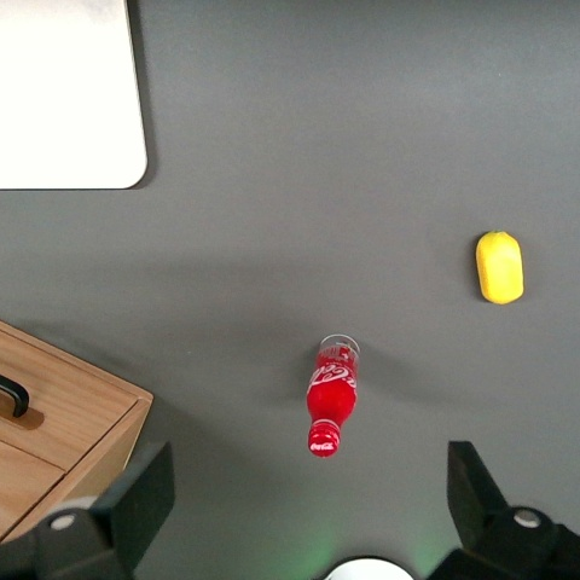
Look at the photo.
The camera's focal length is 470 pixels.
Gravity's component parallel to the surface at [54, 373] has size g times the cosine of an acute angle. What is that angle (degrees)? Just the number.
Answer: 1
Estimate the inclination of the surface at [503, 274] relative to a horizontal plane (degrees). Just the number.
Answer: 7
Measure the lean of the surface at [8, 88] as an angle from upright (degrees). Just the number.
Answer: 90
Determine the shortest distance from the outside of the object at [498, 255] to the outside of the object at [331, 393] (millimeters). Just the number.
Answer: 155
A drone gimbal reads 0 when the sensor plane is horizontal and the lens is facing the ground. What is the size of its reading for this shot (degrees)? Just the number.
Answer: 21
